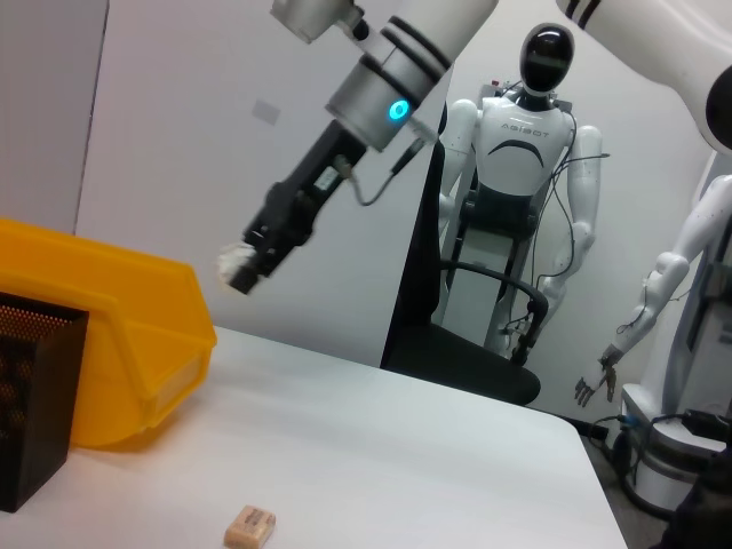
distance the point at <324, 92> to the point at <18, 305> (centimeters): 45
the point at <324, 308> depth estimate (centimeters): 86
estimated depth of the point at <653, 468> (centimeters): 235
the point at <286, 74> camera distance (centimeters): 79
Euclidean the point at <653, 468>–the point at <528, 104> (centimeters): 127
